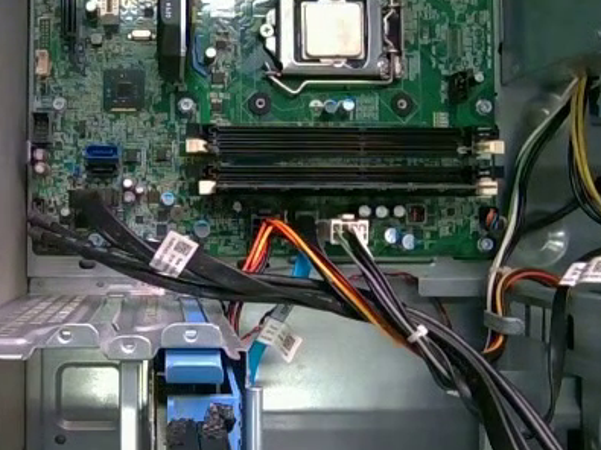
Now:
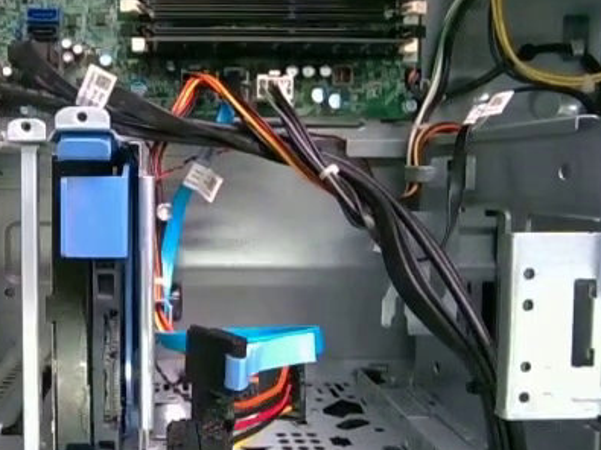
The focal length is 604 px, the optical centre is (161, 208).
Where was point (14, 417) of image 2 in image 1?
out of view
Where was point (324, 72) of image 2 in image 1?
[398, 212]
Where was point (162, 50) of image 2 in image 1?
[229, 191]
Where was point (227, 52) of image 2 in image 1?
[296, 192]
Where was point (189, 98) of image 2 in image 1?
[263, 248]
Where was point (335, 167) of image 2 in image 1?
[424, 329]
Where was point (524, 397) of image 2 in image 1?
out of view
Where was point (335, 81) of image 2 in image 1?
[408, 220]
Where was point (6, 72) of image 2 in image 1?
[64, 212]
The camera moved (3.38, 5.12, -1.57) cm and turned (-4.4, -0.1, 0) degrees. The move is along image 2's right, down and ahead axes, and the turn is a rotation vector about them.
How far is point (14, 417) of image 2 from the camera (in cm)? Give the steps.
Match in image 1: out of view, so can't triangulate
Estimated depth ≈ 24.9 cm
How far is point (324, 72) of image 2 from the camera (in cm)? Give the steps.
Match in image 1: (398, 212)
Lens distortion: small
With the camera's turn undone = (398, 212) rotated by (4.4, 0.1, 0) degrees = (400, 166)
Parallax in y = 166 − 72 = 94 px
Pixels from centre = 166 − 208 = -42 px
Depth = (focal length × move down − pixels from centre × move ahead) / parallax = (604 × 5.12 − (-42) × (-1.57)) / 94 = (3092.48 − 65.94) / 94 = 3026.54 / 94 = 32.2 cm
